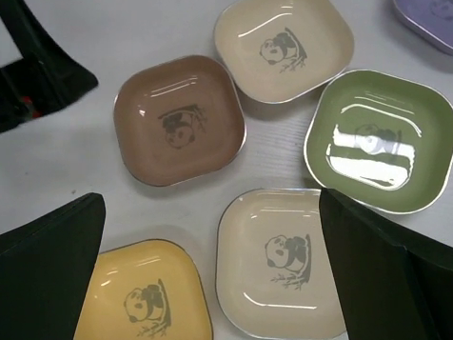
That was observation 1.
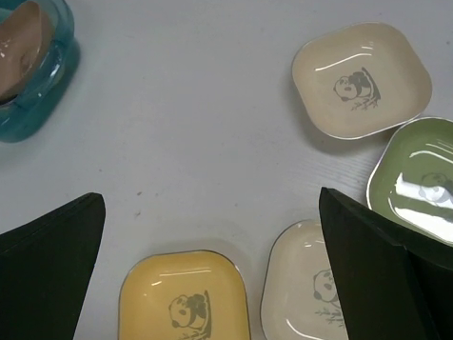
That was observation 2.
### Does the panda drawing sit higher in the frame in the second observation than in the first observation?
yes

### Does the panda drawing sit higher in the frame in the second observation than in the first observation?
yes

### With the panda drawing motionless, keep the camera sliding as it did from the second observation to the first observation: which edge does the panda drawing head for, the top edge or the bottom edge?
the bottom edge

